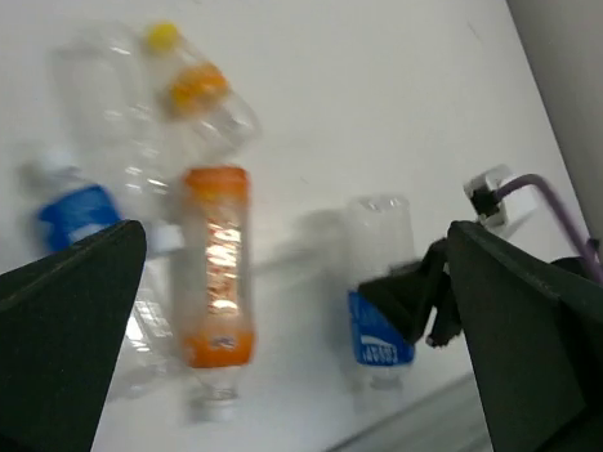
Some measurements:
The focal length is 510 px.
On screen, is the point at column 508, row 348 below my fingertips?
Yes.
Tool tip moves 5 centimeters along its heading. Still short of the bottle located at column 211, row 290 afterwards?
Yes
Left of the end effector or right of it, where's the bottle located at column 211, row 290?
The answer is left.
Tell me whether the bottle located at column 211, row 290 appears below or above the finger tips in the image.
The bottle located at column 211, row 290 appears below the finger tips in the image.
